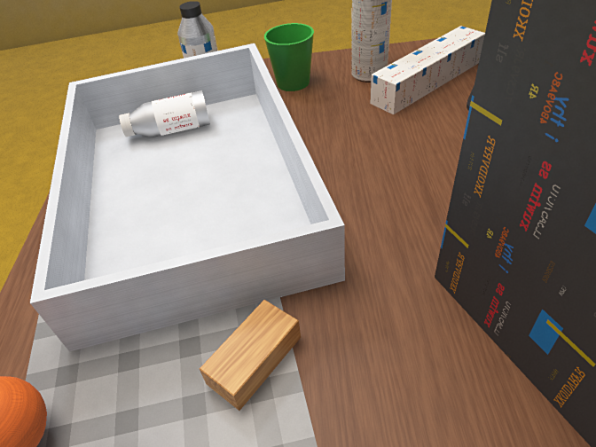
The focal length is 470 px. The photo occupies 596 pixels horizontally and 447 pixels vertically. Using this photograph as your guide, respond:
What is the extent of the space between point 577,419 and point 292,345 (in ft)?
0.687

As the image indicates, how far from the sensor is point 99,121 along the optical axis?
0.661 meters

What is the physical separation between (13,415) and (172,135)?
0.414 m

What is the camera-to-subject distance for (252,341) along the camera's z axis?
14.83 inches

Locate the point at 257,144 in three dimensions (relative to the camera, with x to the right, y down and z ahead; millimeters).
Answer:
(-53, -103, 610)

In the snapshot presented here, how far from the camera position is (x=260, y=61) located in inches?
24.29

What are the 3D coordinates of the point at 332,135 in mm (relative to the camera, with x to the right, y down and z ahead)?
(44, -115, 618)

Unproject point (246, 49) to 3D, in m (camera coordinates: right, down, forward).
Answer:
(-0.073, -0.242, 0.650)

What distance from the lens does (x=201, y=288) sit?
0.401 meters

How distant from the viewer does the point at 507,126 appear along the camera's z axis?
29.3 centimetres

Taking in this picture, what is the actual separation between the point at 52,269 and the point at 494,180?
1.171 ft

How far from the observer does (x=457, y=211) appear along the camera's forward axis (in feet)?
1.223

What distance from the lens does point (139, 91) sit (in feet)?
2.128

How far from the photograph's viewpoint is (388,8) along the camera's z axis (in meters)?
0.636

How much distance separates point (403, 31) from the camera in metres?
2.680

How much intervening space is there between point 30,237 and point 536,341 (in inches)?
20.25
